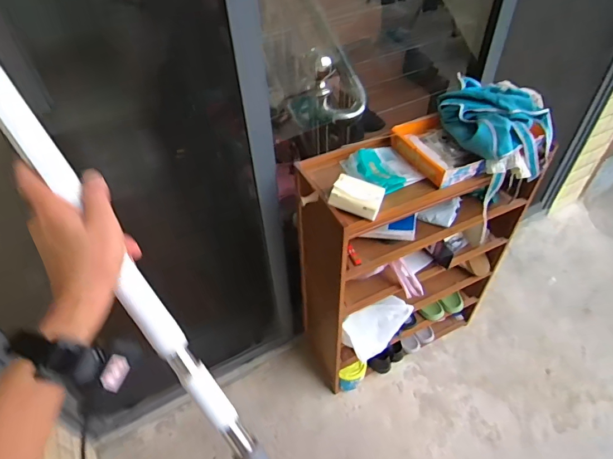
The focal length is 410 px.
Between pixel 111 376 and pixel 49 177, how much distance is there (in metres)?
0.197

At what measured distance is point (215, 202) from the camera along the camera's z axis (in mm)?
2021

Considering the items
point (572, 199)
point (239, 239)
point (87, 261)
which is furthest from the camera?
point (572, 199)

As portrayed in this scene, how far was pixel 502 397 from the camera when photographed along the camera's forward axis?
1698mm

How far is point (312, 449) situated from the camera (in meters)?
1.556

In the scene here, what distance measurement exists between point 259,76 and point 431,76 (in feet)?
2.655

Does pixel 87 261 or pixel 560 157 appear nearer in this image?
pixel 87 261

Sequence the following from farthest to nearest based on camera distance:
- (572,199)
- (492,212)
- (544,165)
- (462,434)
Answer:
(572,199) > (462,434) > (492,212) > (544,165)

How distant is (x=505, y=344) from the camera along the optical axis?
6.308 feet

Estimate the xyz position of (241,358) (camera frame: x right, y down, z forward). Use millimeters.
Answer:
(-275, 544, 1730)

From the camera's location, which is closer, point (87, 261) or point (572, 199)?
point (87, 261)

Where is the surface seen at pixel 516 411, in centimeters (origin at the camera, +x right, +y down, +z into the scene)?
(85.3, 74.1, 166.9)

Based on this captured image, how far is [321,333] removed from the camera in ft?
5.248

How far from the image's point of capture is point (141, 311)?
1.390 ft

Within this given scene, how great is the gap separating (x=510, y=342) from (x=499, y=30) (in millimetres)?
1356

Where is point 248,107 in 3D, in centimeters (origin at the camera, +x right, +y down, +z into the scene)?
(-13.7, -28.8, 96.9)

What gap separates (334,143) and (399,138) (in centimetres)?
55.8

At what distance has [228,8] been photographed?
0.828 metres

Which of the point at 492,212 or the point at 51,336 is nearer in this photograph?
the point at 51,336

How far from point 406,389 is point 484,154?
1.048 metres

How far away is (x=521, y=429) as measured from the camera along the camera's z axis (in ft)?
5.378

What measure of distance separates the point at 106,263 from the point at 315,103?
1164 mm

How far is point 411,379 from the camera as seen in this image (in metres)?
1.695
